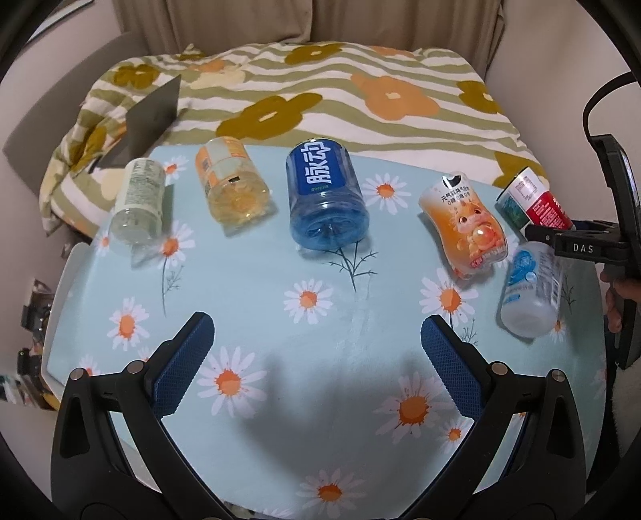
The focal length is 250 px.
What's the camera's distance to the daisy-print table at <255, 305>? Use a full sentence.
Relative to the camera, the daisy-print table at <255, 305> sits at a depth of 20.5 cm.
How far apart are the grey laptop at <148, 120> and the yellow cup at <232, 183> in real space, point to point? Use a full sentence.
The straight-line distance between the grey laptop at <148, 120> and the yellow cup at <232, 183> is 66.4 cm.
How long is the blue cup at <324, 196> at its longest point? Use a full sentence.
End to end, the blue cup at <324, 196> spans about 10.3 cm.
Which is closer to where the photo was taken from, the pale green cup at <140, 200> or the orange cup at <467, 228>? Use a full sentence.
For the pale green cup at <140, 200> versus the orange cup at <467, 228>, closer to the camera is the orange cup.
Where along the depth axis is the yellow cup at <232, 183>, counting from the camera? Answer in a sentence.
The distance from the camera to the yellow cup at <232, 183> comes out to 19.6 cm.
